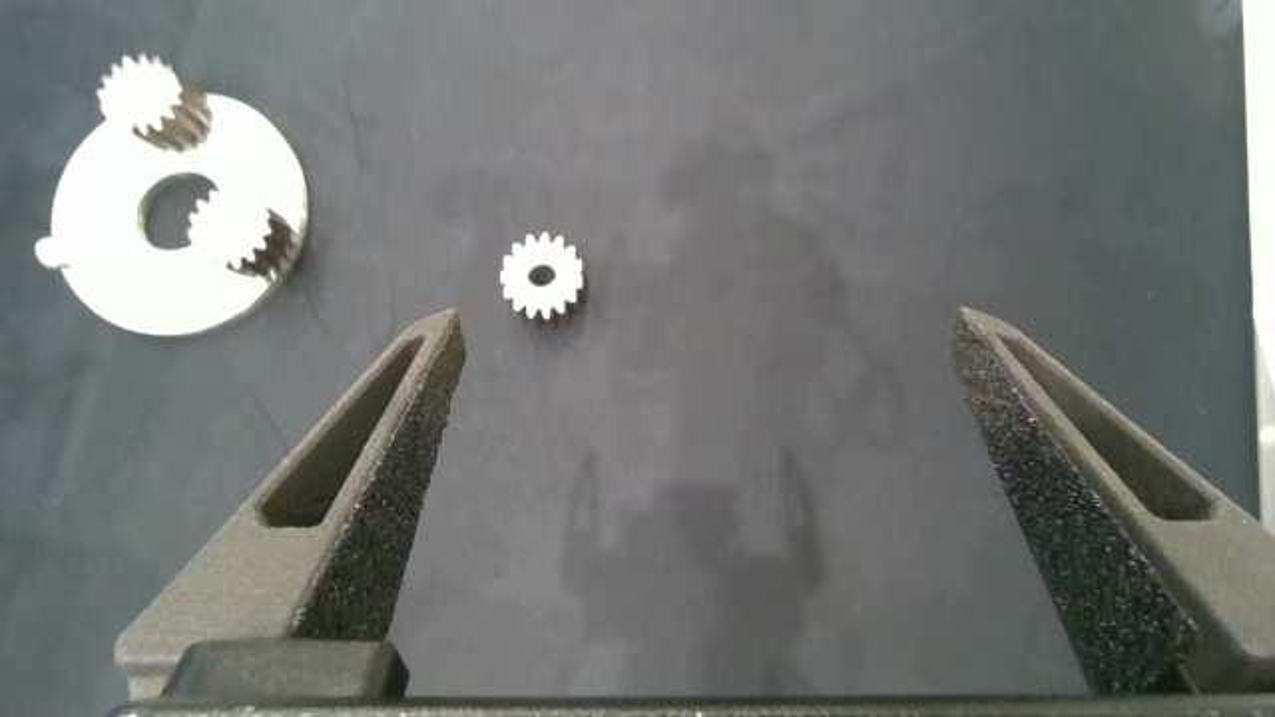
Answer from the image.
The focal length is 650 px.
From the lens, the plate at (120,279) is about 352 mm away.
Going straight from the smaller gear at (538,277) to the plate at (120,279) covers 234 mm.
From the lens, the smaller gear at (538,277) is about 335 mm away.
